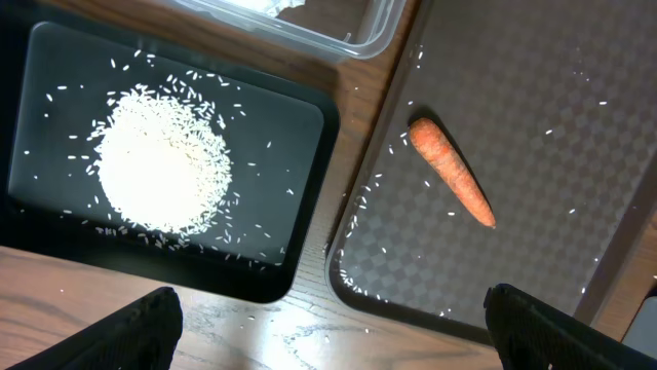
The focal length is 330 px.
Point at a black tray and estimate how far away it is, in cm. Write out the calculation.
Location: (58, 46)
Endpoints: (112, 268), (175, 47)
Apparent size = sqrt((175 - 112)^2 + (268 - 47)^2) = 230 px
Physical size: about 19.7 cm
Distance = focal length * physical size / apparent size = 330 * 19.7 / 230 = 28.3 cm
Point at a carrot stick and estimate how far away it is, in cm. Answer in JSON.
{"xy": [434, 148], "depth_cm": 29.0}
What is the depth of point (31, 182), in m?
0.29
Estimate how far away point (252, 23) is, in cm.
28.1
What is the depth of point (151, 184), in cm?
29.7
